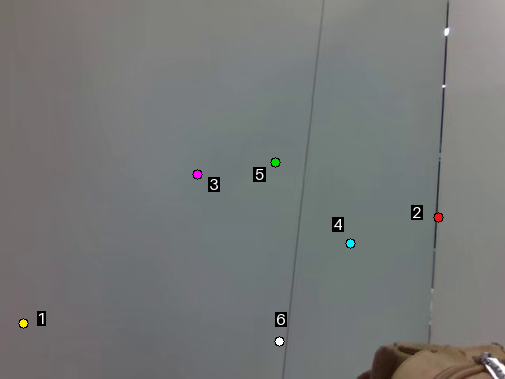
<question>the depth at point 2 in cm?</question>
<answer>97.9 centimetres.</answer>
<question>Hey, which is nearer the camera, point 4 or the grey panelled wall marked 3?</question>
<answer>The grey panelled wall marked 3.</answer>
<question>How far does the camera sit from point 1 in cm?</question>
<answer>39.4 centimetres.</answer>
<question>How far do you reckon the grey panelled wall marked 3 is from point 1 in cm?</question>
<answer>22.6 centimetres.</answer>
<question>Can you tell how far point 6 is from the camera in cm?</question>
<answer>61.4 centimetres.</answer>
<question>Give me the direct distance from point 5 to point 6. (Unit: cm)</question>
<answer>23.0 centimetres.</answer>
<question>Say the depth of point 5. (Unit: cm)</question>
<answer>62.9 centimetres.</answer>
